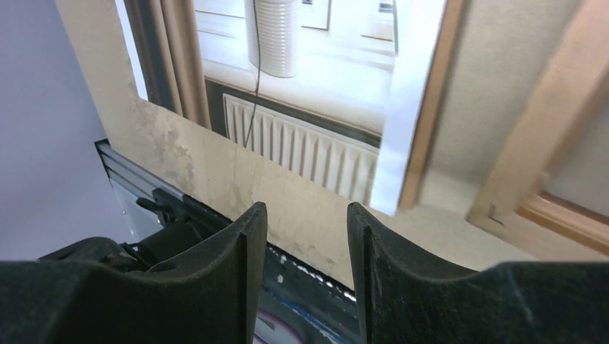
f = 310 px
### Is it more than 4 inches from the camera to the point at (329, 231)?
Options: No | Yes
Yes

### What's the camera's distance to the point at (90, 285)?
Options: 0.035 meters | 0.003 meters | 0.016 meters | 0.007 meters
0.035 meters

